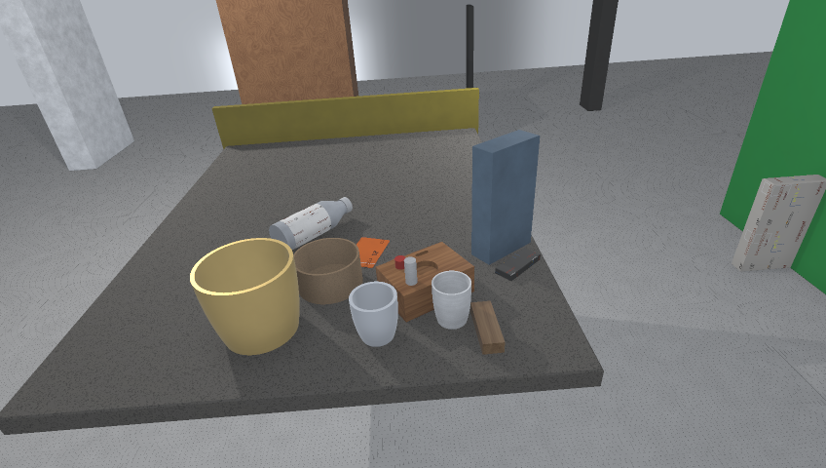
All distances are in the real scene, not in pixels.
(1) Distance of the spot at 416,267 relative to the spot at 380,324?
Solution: Around 9.5 centimetres.
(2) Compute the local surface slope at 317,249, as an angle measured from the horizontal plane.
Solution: Around 90 deg.
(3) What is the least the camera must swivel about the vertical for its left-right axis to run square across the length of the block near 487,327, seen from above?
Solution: Around 2 deg.
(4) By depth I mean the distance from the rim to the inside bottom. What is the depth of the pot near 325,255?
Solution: Around 4.8 centimetres.
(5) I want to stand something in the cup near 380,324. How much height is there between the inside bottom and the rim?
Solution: Around 6.3 centimetres.
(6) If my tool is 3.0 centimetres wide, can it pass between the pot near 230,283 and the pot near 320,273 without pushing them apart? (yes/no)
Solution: No.
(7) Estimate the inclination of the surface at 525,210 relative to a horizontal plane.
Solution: Around 90 deg.
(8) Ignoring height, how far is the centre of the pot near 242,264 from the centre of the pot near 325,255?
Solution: Around 12.4 centimetres.
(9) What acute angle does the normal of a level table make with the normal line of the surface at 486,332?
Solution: Around 0 deg.
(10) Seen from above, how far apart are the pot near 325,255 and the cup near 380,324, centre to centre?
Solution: Around 14.3 centimetres.
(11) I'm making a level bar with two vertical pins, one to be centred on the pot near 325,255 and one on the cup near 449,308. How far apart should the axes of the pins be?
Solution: Around 20.3 centimetres.
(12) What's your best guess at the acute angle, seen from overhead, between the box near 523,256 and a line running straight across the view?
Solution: Around 44 deg.
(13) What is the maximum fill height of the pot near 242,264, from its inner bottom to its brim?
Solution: Around 10.5 centimetres.
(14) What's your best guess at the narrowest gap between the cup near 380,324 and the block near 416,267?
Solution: Around 1.3 centimetres.
